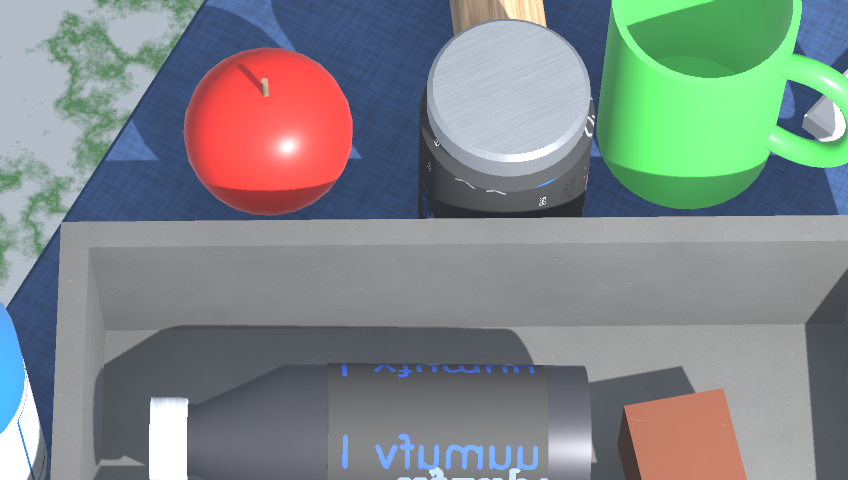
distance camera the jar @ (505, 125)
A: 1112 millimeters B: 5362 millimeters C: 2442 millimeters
A: 1112 millimeters
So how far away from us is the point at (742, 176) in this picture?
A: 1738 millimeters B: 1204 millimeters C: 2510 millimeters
B: 1204 millimeters
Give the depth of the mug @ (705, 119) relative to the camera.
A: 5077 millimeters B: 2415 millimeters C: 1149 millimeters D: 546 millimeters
C: 1149 millimeters
